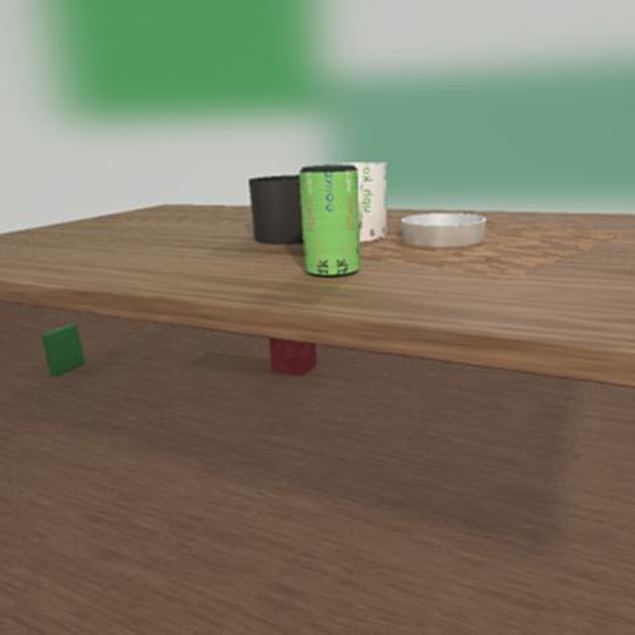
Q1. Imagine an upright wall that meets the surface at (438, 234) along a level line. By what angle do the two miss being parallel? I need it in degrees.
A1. 3

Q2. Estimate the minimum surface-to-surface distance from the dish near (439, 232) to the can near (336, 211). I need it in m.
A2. 0.153

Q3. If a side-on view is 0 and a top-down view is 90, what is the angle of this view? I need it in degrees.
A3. 18

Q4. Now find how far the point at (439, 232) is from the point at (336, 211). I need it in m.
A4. 0.219

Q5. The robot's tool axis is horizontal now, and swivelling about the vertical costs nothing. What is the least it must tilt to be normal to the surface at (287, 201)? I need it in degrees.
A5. 1

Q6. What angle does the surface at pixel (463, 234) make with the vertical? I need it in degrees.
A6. 3

